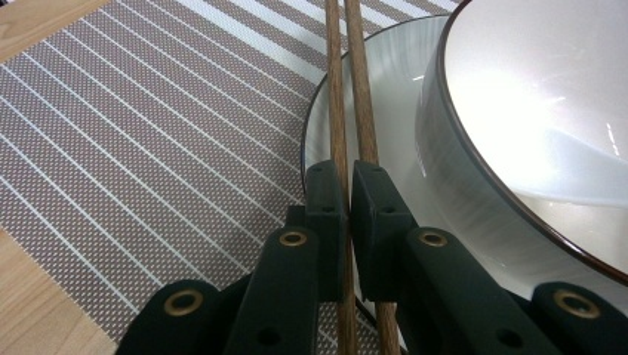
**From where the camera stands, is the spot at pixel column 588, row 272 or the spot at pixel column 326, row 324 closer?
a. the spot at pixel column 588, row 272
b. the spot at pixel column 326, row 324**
a

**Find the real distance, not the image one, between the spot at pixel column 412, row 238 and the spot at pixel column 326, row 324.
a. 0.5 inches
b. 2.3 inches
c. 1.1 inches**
b

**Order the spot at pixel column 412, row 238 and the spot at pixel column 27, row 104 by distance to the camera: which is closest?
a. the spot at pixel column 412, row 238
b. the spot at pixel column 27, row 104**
a

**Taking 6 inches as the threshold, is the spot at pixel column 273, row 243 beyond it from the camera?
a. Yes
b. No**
b

